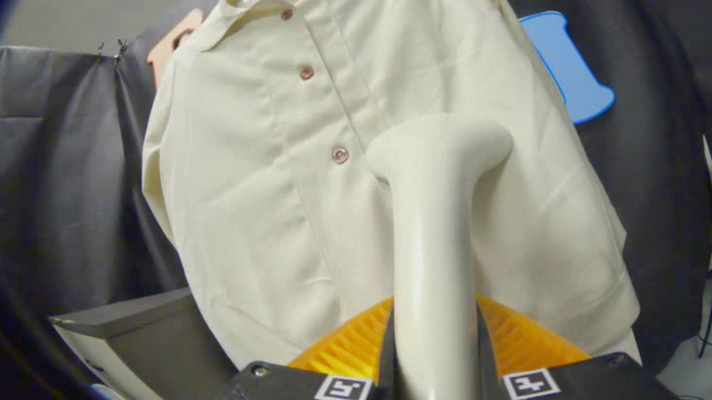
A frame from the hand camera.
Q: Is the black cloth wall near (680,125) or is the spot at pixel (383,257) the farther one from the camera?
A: The black cloth wall near (680,125) is more distant.
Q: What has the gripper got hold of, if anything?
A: It is holding a smooth, off-white tool with a T-shaped head that looks like a garment steamer.
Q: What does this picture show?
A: It shows a gripper holding an off-white, steamer-like tool in front of a cream button-up garment.
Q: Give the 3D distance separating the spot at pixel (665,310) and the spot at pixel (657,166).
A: Around 42.3 cm.
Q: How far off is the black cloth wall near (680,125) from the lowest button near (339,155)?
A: 71.6 cm or so.
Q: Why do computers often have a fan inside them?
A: The fan moves air through the computer to keep its parts from overheating.
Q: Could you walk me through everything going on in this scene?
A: A cream button-up garment is spread out in front of dark, black material, with a blue object and a peach-colored one peeking out behind it. In the foreground, a gripper with orange fingers and black-and-white markers holds a smooth, off-white tool with a wide head up to the fabric. A dark, angular object with a pale edge sits at the lower left.
